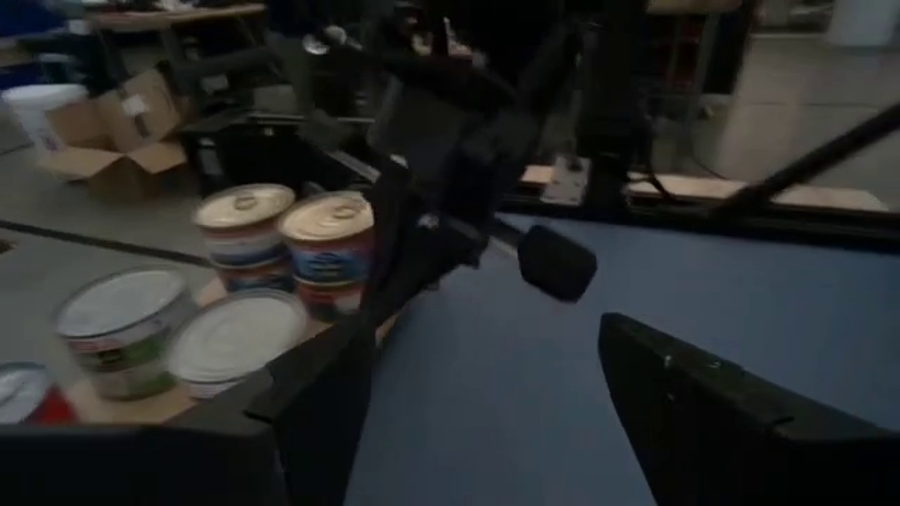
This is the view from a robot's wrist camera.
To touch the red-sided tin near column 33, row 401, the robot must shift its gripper 24.0 cm to the left, 10.3 cm down and 10.8 cm forward.
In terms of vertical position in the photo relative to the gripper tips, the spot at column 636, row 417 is further down.
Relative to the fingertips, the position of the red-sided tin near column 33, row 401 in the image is lower.
